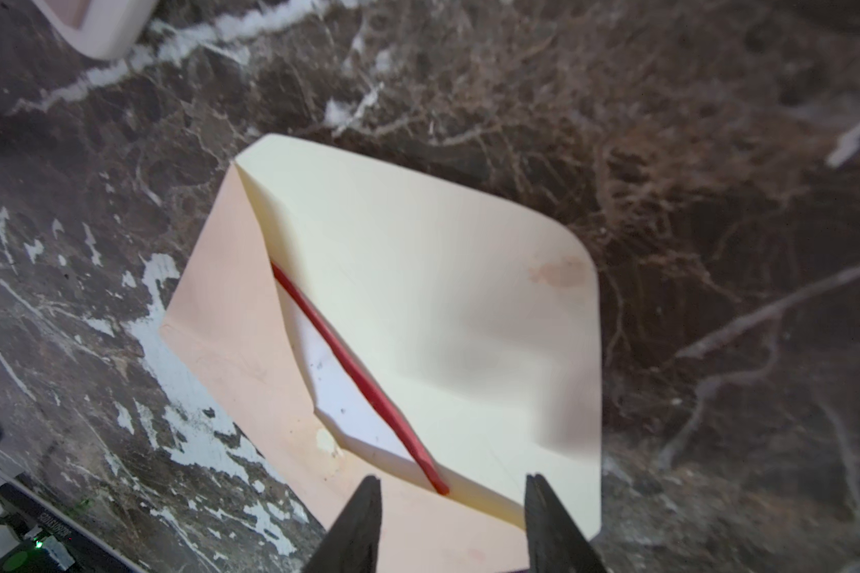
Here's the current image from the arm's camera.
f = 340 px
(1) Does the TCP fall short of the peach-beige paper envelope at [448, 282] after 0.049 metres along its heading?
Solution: No.
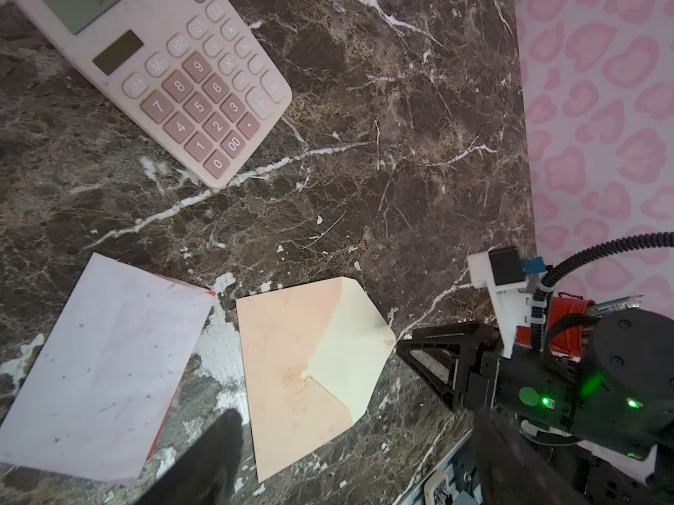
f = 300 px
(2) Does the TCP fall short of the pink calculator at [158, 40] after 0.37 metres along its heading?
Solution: No.
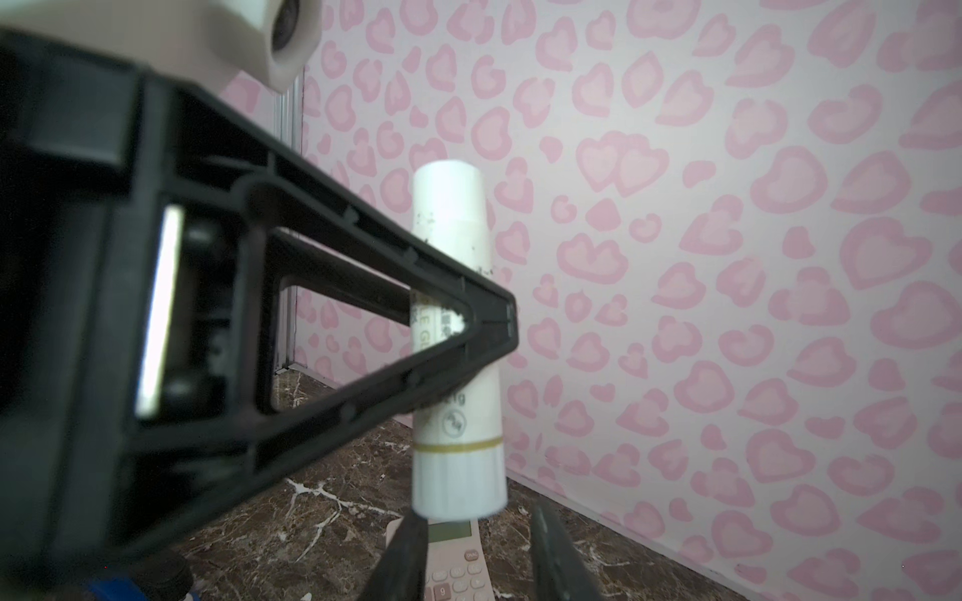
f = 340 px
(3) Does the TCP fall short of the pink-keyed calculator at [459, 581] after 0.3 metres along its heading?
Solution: No.
